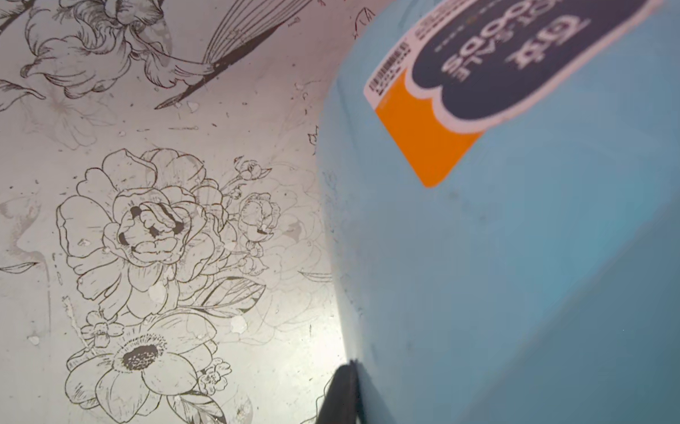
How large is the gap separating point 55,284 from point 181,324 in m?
0.08

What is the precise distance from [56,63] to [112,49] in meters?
0.04

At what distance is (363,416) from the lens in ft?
0.27

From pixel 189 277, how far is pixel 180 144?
86 millimetres

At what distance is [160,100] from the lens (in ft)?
0.87

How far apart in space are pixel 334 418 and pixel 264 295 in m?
0.21

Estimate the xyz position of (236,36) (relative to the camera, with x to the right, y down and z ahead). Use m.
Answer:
(-0.070, -0.113, 0.262)

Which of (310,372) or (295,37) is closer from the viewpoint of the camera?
(295,37)

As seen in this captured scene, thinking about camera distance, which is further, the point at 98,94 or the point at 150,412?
the point at 150,412

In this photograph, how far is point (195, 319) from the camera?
0.939ft

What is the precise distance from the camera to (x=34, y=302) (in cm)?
28.1

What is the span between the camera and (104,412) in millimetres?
292

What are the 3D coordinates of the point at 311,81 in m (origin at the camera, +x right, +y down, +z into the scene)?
(-0.019, -0.087, 0.267)

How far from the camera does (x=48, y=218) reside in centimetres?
27.4

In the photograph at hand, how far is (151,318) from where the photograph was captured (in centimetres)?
28.5

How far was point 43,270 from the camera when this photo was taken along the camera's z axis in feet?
0.91

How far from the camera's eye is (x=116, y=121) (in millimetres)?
267

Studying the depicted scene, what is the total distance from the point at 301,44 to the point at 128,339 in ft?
0.73

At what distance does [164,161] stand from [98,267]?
3.11 inches

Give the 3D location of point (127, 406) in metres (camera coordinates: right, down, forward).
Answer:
(-0.142, 0.122, 0.292)
